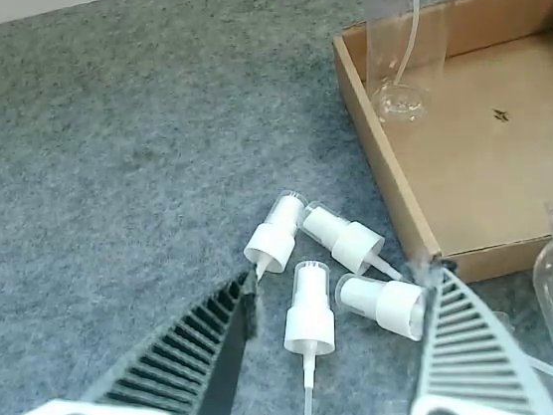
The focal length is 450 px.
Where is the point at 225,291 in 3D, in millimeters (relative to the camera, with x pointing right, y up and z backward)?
(-14, -22, -119)

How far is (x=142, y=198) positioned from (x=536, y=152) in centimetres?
22.7

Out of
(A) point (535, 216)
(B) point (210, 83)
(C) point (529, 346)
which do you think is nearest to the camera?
(C) point (529, 346)

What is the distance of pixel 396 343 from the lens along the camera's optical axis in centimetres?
20.8

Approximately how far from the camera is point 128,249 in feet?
0.851

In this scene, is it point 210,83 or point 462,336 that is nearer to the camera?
point 462,336

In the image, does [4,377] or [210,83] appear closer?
[4,377]

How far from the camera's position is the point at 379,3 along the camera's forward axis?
21.5cm

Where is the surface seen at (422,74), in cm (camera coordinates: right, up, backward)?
(8.2, 7.5, -25.5)

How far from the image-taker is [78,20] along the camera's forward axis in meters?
0.394

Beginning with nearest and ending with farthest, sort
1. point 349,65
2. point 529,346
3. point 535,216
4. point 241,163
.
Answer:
point 529,346
point 535,216
point 349,65
point 241,163

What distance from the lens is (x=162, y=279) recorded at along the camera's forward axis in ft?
0.805

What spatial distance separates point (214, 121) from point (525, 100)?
0.191m

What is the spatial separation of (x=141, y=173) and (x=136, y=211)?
0.095 feet

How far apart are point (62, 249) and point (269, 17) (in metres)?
0.228

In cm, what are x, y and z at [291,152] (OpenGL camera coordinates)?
(0.9, 3.4, -27.7)

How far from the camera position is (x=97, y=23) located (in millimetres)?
387

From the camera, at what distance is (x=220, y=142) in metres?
0.291

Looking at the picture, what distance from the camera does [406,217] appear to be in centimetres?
20.4

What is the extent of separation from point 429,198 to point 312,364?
0.358ft

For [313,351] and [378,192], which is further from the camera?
[378,192]

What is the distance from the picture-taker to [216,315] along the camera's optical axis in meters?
0.113

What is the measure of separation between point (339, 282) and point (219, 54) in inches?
8.07
